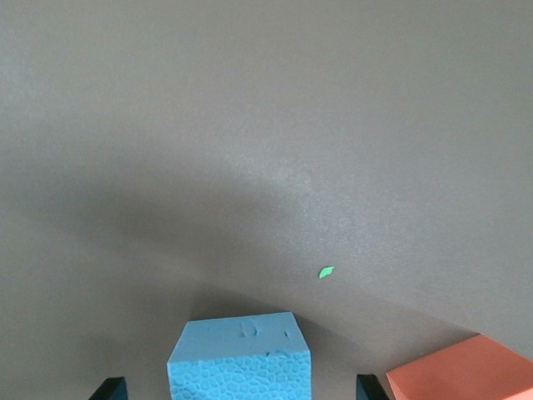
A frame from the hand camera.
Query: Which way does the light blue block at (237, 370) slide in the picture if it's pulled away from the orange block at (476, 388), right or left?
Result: left
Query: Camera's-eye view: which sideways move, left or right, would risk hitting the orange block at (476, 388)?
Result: right
